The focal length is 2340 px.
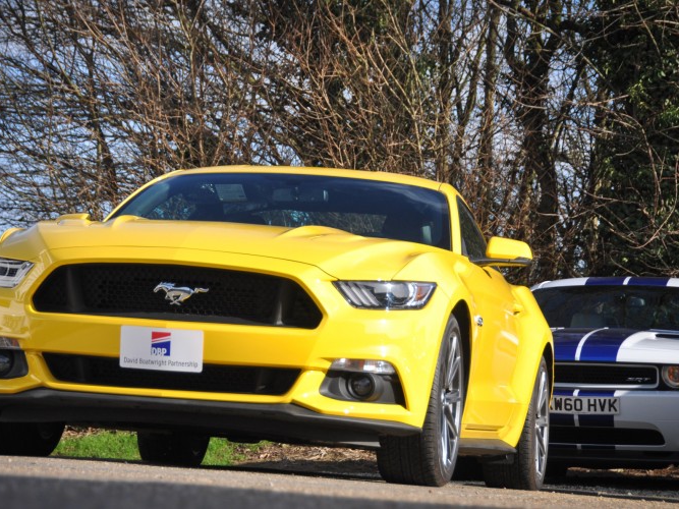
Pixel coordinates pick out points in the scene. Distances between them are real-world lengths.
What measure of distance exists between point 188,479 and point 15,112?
2392cm

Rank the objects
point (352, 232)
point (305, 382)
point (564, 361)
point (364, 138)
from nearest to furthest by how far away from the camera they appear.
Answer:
point (305, 382)
point (352, 232)
point (564, 361)
point (364, 138)

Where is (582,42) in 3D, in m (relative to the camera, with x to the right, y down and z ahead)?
(3.36, -2.93, 32.30)

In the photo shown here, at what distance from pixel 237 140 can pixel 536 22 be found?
6692 millimetres

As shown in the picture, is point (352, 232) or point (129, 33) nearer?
point (352, 232)

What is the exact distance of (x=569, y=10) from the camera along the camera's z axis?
3333 centimetres

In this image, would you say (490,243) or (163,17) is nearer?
(490,243)

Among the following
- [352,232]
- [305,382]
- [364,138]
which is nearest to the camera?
[305,382]

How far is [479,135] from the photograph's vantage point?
27836 millimetres

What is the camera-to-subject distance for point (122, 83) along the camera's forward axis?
2930 cm

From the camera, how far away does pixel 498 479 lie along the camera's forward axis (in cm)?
1396

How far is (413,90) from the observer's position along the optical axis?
28.1 metres

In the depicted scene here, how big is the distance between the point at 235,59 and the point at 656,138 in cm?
558

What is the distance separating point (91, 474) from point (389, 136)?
1944cm

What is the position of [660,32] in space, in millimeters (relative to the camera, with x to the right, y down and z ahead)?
(4293, -2978, 31341)

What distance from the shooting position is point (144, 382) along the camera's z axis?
9885 millimetres

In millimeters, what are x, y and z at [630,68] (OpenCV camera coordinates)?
(3967, -2532, 31892)

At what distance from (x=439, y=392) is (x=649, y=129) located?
20.5 meters

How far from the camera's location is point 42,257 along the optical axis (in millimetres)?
10170

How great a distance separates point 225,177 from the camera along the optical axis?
509 inches

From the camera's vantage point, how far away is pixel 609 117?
30.9 m

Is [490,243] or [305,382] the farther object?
[490,243]

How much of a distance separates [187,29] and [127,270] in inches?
808
